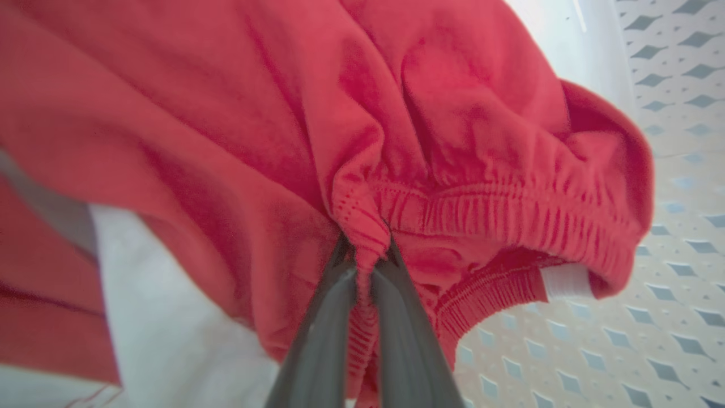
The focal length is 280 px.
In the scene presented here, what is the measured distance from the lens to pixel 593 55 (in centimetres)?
12.0

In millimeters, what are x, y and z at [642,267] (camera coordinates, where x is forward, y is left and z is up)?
(111, -119, -28)

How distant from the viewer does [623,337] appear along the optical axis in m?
0.10

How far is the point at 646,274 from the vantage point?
0.357ft

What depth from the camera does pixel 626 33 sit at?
10.9 centimetres

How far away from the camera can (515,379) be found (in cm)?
11.1

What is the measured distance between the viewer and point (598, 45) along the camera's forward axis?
118 mm

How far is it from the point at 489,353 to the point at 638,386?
0.05 meters

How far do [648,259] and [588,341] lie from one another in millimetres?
45

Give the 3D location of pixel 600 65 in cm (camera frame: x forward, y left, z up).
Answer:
(12.1, -11.0, 6.2)

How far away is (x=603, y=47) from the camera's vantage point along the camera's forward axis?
117mm

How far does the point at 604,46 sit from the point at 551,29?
25mm

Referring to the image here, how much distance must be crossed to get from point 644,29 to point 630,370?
0.437ft

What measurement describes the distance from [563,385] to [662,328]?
42mm

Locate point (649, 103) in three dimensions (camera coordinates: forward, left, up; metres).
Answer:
(0.115, -0.128, 0.043)

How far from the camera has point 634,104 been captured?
0.12 m

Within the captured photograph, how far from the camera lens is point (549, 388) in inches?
4.06
